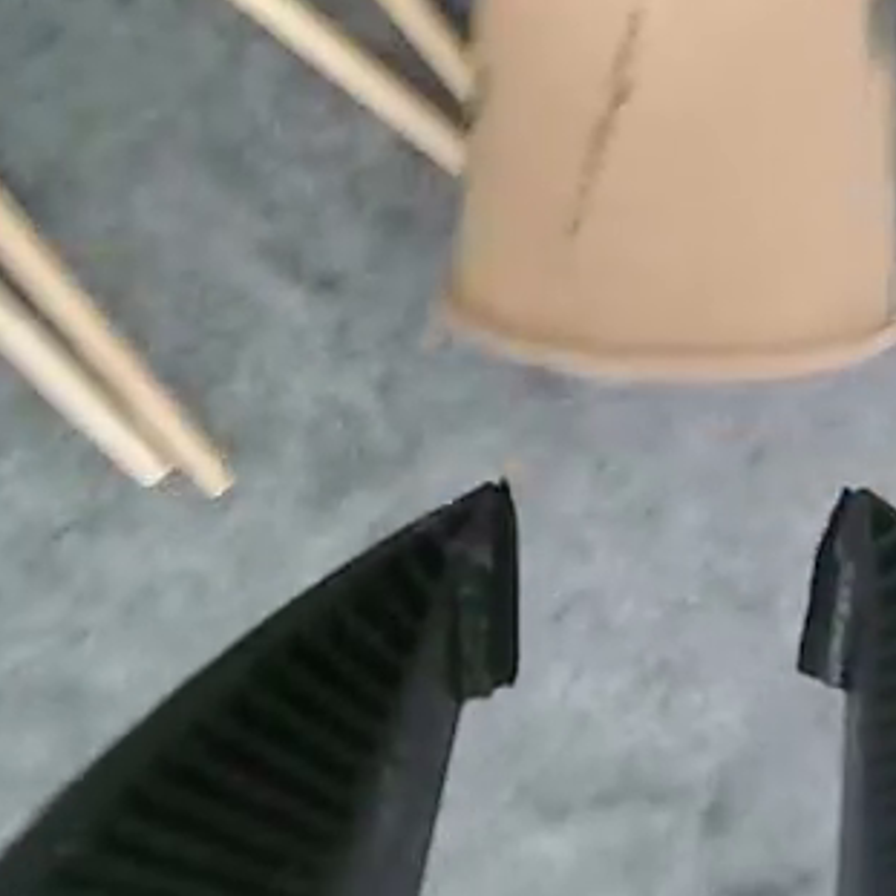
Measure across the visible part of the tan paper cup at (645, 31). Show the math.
True size ~ 5.9 cm
Edge pixels: (473, 31), (891, 31)
Apparent size = 891 - 473 = 418 px
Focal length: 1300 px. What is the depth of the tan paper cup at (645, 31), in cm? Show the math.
Depth = focal length * true size / apparent size = 1300 * 5.9 / 418 = 18.3 cm
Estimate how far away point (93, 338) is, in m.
0.211
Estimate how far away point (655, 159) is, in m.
0.172
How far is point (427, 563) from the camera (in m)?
0.119
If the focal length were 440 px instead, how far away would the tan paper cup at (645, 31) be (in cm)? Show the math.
Depth = focal length * true size / apparent size = 440 * 5.9 / 418 = 6.2 cm
